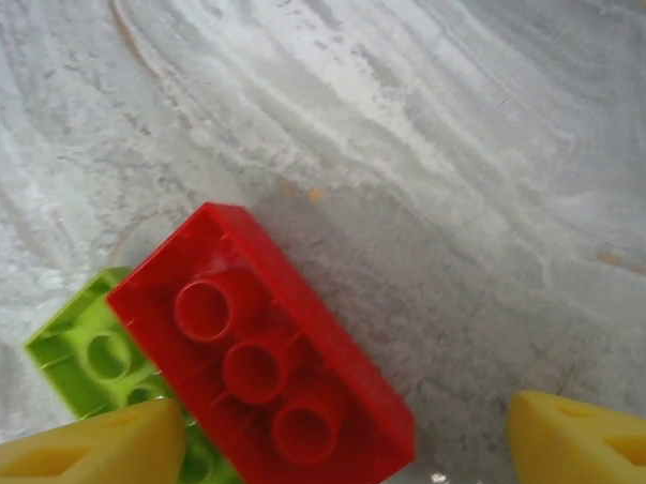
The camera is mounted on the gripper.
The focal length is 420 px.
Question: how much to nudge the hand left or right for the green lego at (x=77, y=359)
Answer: Something like 6.9 cm left.

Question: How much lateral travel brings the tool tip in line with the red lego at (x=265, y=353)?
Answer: That's 1.7 cm left.

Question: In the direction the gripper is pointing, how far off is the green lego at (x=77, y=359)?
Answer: 1.7 cm or so.

